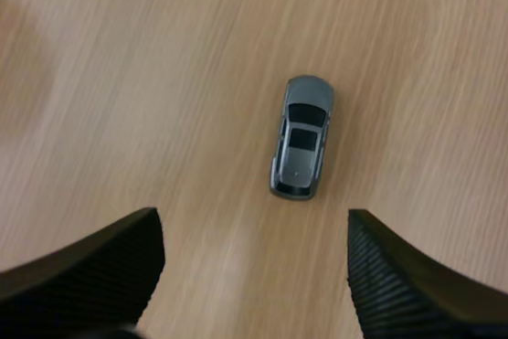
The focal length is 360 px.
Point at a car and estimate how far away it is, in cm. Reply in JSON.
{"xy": [301, 136], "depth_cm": 18.1}
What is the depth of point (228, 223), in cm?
19.8
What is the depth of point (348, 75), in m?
0.207
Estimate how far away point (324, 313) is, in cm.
19.4
